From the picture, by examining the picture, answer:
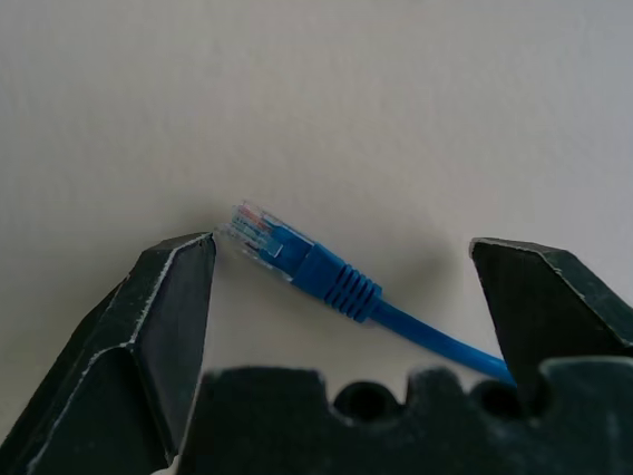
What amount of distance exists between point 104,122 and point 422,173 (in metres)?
0.079

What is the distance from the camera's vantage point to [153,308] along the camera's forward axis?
65mm

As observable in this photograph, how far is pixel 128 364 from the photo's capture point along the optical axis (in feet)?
0.192

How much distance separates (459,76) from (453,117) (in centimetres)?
1.1

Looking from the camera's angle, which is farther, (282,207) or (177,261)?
(282,207)

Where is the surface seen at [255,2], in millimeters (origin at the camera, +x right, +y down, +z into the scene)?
(-15, -58, 108)

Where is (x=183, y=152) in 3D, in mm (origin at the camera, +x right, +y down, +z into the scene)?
(-32, -20, 105)

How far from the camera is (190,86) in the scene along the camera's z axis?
106mm

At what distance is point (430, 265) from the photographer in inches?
4.46

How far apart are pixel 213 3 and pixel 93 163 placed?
4.8cm

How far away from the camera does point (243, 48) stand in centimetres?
10.8

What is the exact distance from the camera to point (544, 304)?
0.074m

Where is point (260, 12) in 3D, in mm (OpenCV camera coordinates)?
(-14, -56, 108)

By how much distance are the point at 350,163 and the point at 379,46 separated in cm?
3.2

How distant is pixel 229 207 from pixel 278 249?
1.8 cm

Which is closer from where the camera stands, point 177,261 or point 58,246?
point 177,261

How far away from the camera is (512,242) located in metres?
0.092

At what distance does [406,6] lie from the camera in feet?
0.370

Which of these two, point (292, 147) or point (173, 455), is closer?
point (173, 455)

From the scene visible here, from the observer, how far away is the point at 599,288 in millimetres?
66
